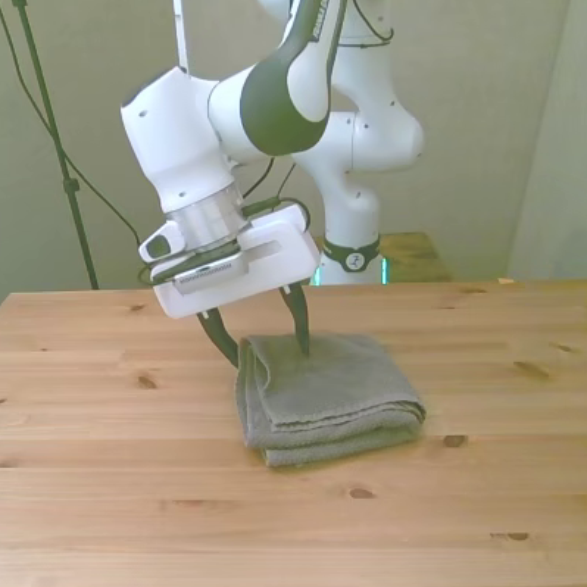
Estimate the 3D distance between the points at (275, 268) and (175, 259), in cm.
11.5
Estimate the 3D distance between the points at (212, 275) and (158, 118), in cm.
18.1
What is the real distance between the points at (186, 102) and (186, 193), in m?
0.09
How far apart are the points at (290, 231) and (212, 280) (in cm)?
11.2
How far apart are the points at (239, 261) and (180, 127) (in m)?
0.16
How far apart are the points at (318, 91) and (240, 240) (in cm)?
17.3
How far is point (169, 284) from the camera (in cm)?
69.2
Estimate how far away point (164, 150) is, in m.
0.59
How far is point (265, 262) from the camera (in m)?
0.65
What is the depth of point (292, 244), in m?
0.63
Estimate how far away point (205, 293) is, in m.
0.69
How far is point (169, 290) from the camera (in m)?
0.69
